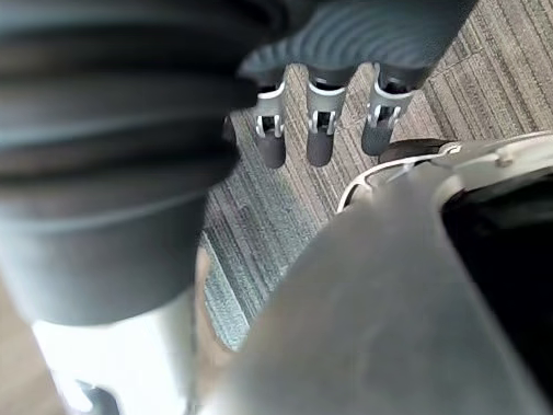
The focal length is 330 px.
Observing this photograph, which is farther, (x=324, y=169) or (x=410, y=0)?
(x=324, y=169)

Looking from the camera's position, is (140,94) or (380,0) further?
(380,0)

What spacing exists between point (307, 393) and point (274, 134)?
12.8 centimetres

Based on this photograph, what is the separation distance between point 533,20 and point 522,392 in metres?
0.561

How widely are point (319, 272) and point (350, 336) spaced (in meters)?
0.033

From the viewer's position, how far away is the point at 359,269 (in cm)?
11.2

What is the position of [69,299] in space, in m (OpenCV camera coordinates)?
(-0.038, 0.017, 0.060)

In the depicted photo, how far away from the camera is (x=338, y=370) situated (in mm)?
79

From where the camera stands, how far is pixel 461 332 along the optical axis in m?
0.086

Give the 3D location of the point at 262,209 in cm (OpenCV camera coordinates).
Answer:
(-2.7, 0.5, 61.5)

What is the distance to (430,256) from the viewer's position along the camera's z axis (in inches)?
4.42

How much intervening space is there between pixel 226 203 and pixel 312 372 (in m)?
0.562

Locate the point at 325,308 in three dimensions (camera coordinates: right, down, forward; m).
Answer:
(0.015, 0.030, 0.099)

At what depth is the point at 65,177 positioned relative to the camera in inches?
1.96

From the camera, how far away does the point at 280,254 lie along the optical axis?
2.044 feet

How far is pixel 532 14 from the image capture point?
448 millimetres

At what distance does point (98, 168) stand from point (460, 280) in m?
0.103

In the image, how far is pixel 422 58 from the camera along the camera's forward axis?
95mm

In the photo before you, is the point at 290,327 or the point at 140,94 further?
the point at 290,327

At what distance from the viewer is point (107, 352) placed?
67 millimetres

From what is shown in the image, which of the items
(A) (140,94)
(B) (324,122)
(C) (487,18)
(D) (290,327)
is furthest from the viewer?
(C) (487,18)

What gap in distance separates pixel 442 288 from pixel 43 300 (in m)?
0.100

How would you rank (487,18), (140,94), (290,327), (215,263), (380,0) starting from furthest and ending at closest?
(215,263)
(487,18)
(290,327)
(380,0)
(140,94)
